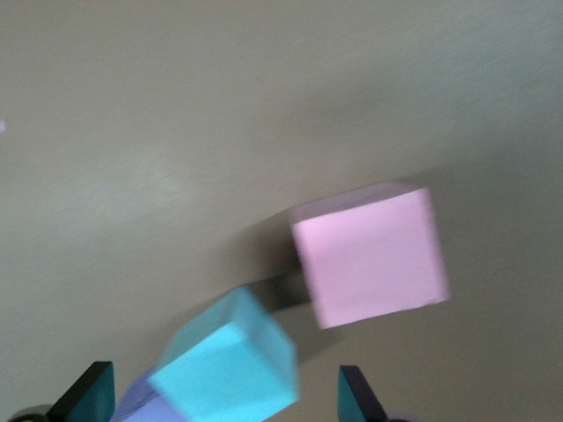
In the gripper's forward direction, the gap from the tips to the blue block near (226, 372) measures 4.5 cm.
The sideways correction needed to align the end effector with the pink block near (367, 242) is 6.9 cm to the right.
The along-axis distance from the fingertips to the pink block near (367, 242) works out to 3.2 cm.
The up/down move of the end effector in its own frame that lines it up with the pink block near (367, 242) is 5.9 cm up.
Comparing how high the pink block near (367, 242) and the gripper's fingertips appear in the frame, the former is higher.
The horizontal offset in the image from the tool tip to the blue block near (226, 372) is 0.3 cm to the left.
